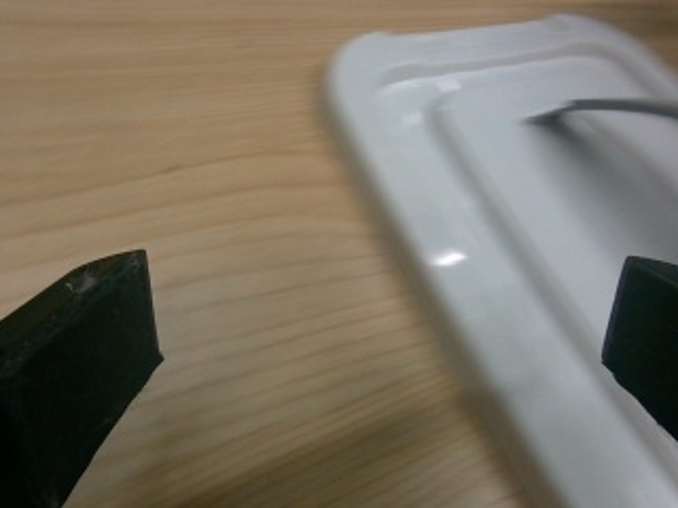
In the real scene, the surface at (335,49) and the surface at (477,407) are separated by 0.150 m, point to point.
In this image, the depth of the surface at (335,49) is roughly 0.193 m.
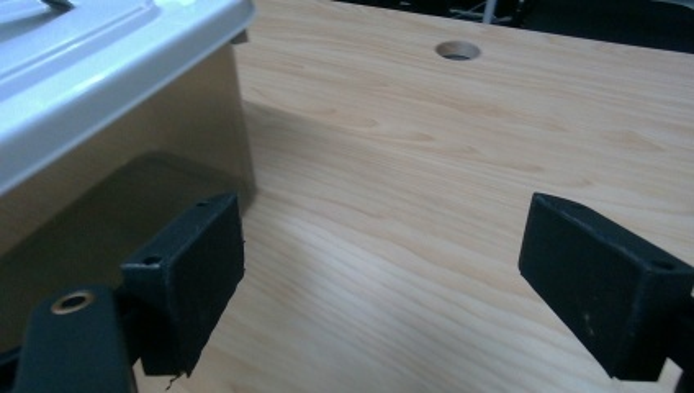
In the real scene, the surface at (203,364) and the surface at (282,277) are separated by 0.060 m, point to point.
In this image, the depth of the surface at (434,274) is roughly 0.209 m.
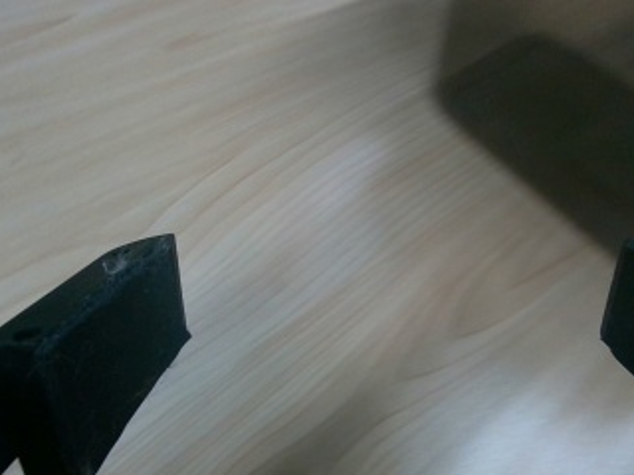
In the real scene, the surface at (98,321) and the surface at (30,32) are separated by 0.266 m, point to point.
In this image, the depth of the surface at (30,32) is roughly 0.257 m.
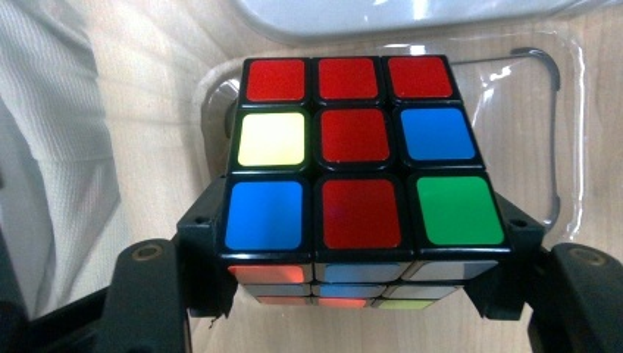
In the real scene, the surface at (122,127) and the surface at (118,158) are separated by 0.016 m, point to point.
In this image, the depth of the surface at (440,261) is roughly 0.062 m.
